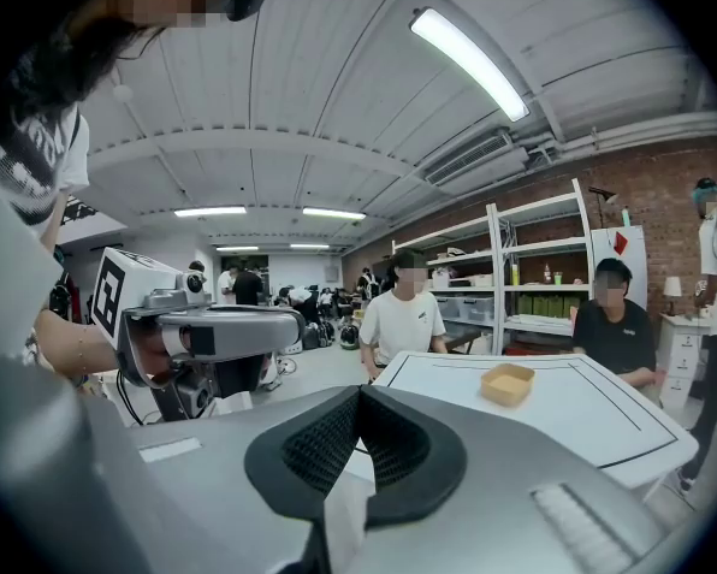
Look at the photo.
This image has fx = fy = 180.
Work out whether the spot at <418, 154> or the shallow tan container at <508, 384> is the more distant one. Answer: The spot at <418, 154>
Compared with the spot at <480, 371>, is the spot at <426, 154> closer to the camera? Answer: No
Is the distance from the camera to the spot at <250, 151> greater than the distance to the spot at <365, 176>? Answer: No
